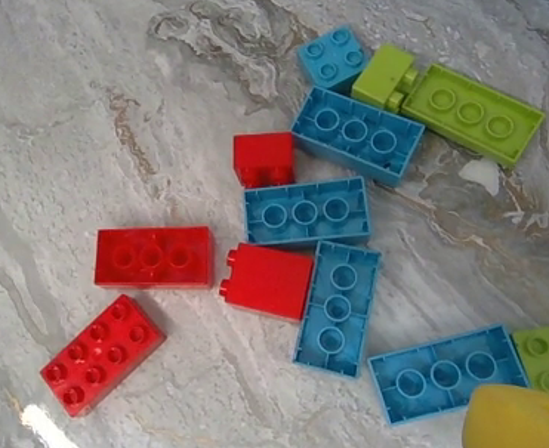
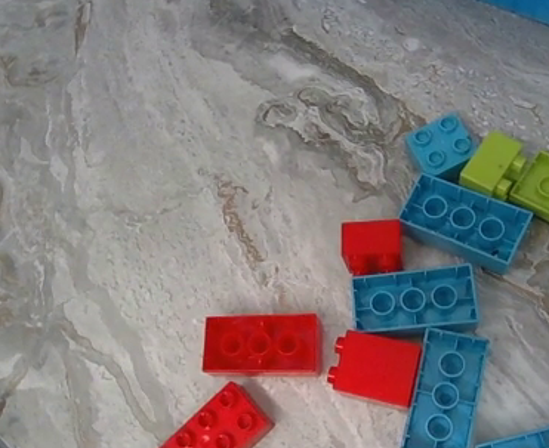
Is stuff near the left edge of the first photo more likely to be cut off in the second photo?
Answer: no
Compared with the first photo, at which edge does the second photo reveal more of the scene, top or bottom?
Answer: top
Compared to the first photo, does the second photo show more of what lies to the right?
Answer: no
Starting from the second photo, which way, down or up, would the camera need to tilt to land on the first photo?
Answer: down
